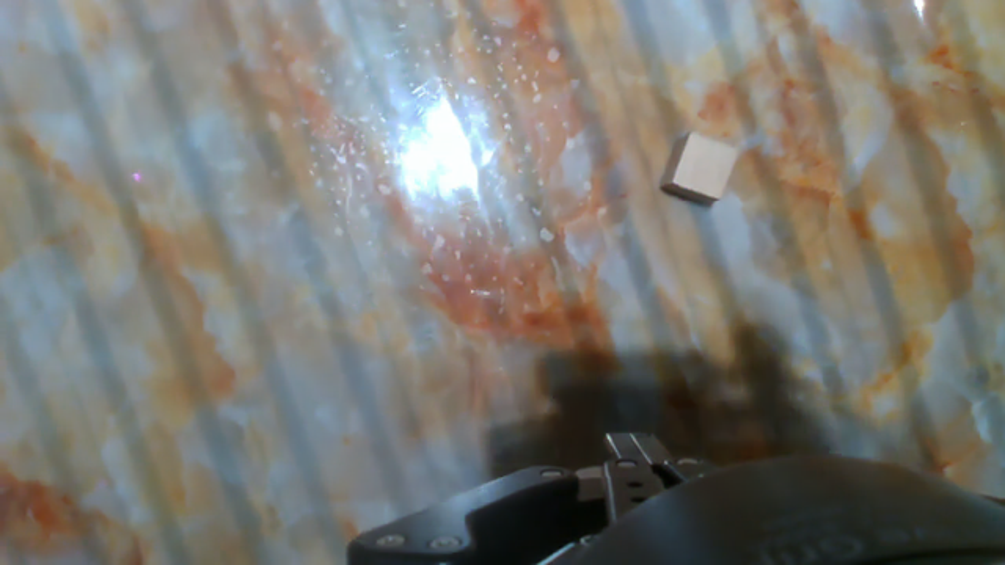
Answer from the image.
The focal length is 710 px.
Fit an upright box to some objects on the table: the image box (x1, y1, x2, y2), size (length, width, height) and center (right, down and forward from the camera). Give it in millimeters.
1. small wooden cube: [661, 132, 740, 204], [34, 33, 29], [111, -65, 410] mm

